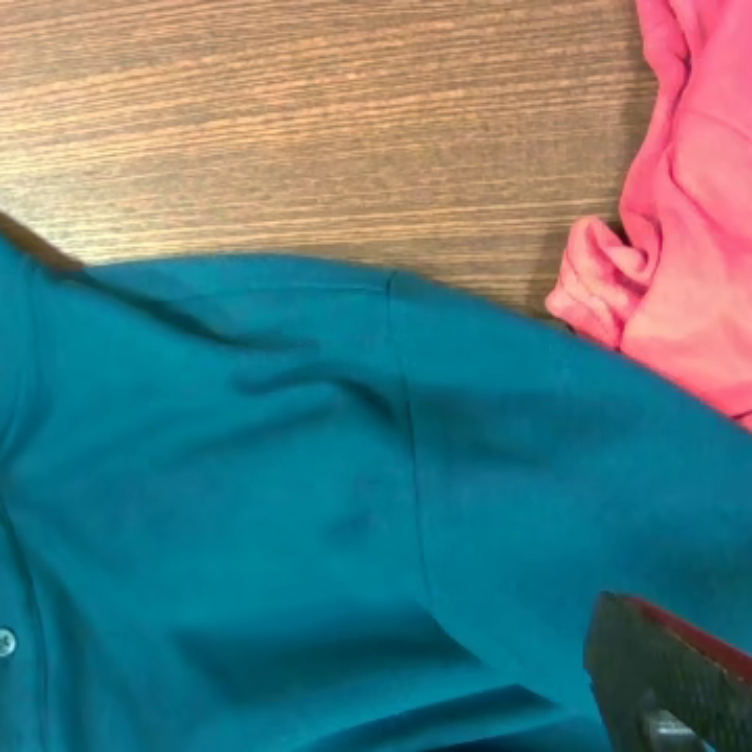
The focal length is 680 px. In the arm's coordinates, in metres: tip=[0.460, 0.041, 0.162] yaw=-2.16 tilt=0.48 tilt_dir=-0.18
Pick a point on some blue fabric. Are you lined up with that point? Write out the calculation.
Blue fabric: pixel (320, 479)
Spot straight below the gripper: (365, 474)
Error right in the image ≈ -0.017 m
Error up in the image ≈ -0.003 m
Image right, in the arm's axes = (cos(yaw), sin(yaw)) = (cos(-2.16), sin(-2.16)) = (-0.556, -0.831)
Image up, in the arm's axes = (-sin(yaw), cos(yaw)) = (0.831, -0.556)
Move = error right · image right + error up · image up = -0.017 · (-0.556, -0.831) + (-0.003) · (0.831, -0.556) = (0.007, 0.016) m
Goal = tip + move = (0.460, 0.041) + (0.007, 0.016) = (0.467, 0.057) m
Length of the move = √(0.007² + 0.016²) = 0.017 m
Lined up (within 0.02 m)? 0.017 < 0.02, so yes
